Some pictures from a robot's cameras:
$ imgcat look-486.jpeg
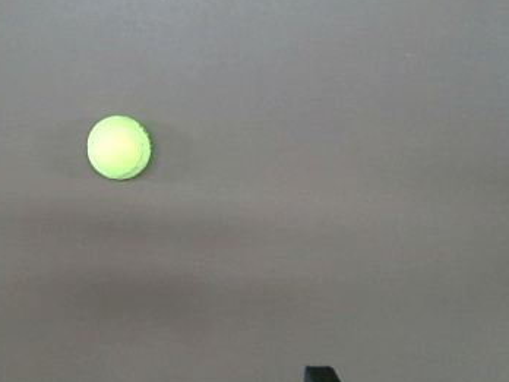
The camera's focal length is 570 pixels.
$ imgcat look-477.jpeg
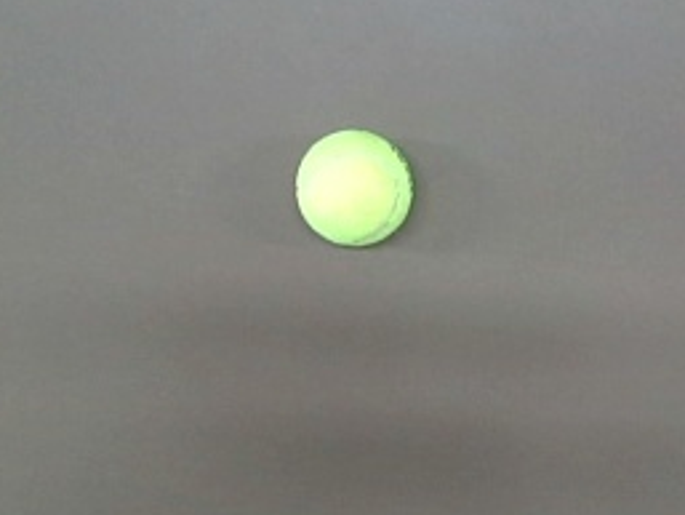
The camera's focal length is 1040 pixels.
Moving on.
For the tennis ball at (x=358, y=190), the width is 0.067 m.
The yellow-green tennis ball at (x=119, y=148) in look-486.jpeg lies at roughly 0.565 m from the camera.
